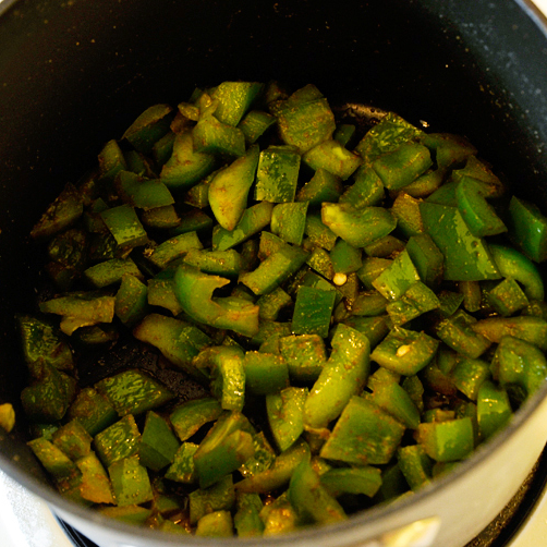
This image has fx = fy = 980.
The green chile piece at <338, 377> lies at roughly 297 mm from the camera.
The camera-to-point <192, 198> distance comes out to 343 mm.
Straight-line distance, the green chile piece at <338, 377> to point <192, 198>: 88 mm.
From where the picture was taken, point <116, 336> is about 331 mm away.
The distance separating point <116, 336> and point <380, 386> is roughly 94 mm.
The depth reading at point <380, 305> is 317 mm.
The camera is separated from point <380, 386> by 295 mm.
